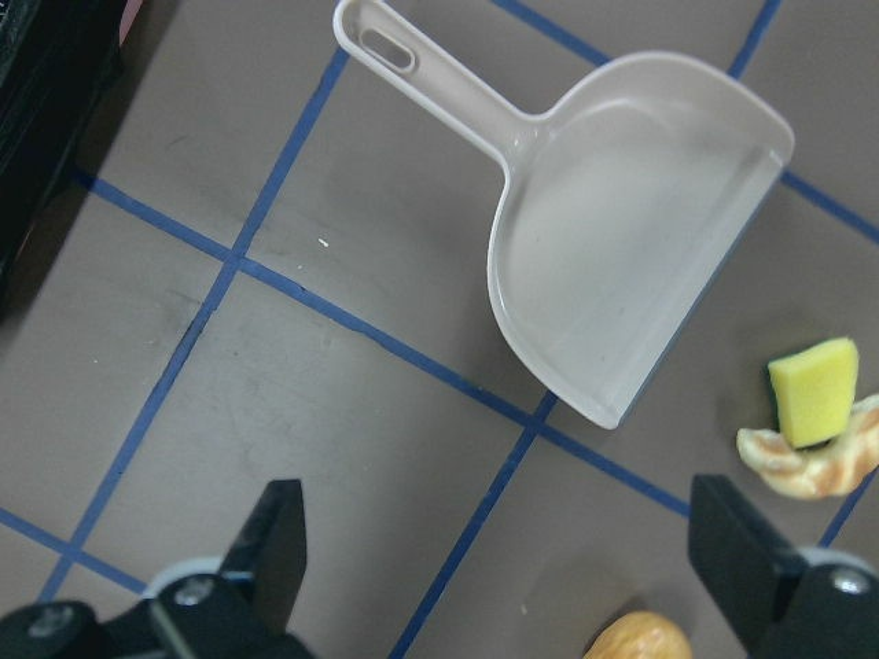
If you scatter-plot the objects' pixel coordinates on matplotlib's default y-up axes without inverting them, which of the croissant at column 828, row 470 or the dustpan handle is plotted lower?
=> the dustpan handle
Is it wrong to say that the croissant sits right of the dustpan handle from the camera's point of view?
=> no
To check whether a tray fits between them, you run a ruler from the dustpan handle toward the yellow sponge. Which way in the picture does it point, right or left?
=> right
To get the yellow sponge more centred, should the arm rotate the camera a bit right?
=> yes
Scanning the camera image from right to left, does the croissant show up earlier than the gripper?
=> yes
